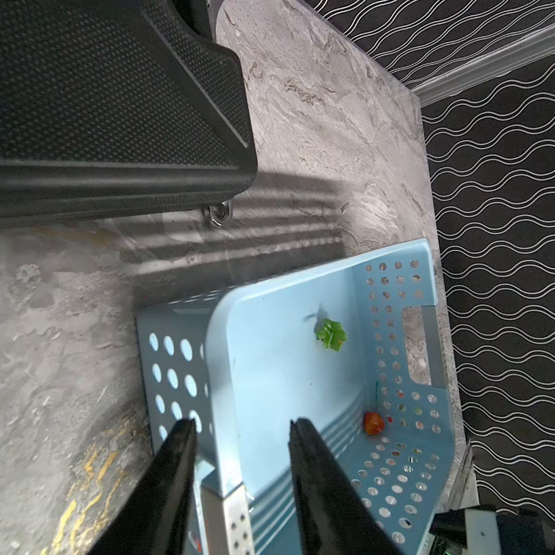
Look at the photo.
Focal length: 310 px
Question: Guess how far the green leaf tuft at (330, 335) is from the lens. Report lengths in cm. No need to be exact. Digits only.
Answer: 31

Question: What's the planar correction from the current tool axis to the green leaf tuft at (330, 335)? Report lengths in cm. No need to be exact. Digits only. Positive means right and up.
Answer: [8, -11]

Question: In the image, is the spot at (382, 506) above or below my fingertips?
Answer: below

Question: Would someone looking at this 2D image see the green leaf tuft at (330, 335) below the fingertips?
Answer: no

